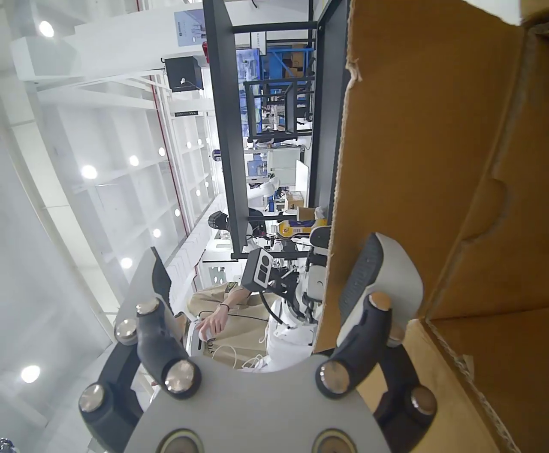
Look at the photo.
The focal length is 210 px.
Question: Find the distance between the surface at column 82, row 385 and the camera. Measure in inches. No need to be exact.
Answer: About 103 in

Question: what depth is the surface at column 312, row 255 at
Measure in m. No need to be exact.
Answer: About 0.32 m

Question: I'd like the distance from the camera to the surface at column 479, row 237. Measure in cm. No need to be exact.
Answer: About 14 cm

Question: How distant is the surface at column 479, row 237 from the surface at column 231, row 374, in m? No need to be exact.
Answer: About 0.19 m

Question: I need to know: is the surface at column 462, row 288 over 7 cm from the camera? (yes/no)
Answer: Yes

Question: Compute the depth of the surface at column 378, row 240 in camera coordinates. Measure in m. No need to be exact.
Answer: About 0.09 m

